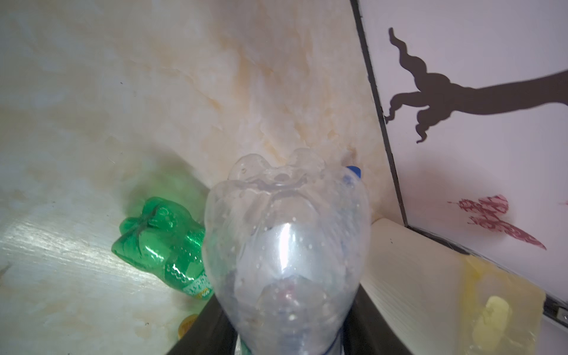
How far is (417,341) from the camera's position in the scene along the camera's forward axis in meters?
0.39

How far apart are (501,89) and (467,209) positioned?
1.203 feet

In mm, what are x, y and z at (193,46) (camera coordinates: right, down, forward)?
(-90, -109, 189)

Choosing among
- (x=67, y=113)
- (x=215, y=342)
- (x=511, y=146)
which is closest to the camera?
(x=215, y=342)

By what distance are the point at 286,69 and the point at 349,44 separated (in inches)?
4.88

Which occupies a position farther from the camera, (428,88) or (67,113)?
(428,88)

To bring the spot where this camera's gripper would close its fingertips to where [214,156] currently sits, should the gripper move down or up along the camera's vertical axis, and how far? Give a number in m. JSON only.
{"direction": "up", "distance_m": 0.064}

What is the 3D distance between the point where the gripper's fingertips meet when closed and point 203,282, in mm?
150

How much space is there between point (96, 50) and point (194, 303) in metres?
0.29

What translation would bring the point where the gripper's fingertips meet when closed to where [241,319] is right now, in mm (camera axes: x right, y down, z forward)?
(-14, -6, -31)

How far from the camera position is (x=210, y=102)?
0.21 meters

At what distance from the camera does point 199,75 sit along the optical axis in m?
0.20

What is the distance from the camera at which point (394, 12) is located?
0.29 metres

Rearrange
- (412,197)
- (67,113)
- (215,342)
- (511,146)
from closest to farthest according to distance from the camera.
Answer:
1. (215,342)
2. (67,113)
3. (511,146)
4. (412,197)

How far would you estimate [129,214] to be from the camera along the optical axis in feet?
0.65

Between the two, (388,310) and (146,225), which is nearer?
(146,225)

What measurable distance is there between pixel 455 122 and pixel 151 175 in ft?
1.61

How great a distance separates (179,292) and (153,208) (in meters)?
0.14

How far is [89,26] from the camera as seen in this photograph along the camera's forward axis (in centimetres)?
14.7

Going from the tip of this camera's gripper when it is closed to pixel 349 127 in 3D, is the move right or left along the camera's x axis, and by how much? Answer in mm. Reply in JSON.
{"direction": "right", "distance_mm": 116}

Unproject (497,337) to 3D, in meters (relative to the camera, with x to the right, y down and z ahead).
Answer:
(0.334, 0.251, 0.316)

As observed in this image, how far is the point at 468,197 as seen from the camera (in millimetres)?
499

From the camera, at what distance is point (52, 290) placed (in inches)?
7.15

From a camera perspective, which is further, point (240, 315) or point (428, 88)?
point (428, 88)

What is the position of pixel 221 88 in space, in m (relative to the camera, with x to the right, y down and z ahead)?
(-0.071, -0.081, 0.215)

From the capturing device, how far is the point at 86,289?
19.7 centimetres

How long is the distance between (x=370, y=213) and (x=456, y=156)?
21.8 centimetres
